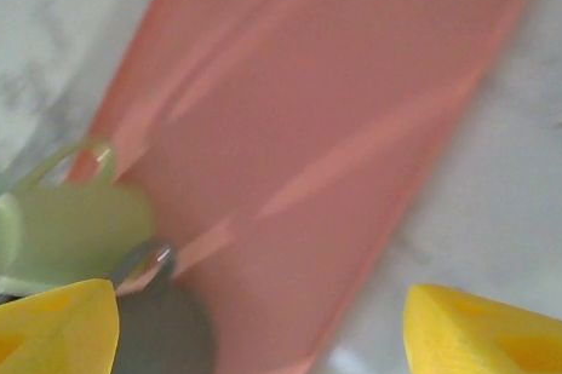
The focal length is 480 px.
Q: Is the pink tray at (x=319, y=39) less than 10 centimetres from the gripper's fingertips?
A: No.
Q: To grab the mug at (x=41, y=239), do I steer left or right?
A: The mug at (x=41, y=239) is positioned to the gripper's left.
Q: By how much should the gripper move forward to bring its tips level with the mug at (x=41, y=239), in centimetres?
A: The approach-axis offset between the TCP and the mug at (x=41, y=239) is 17.5 centimetres.
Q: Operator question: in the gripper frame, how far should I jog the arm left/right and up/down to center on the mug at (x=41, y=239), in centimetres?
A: To center the mug at (x=41, y=239) on the tool axis, the gripper moves 14.1 centimetres left and 12.4 centimetres down.
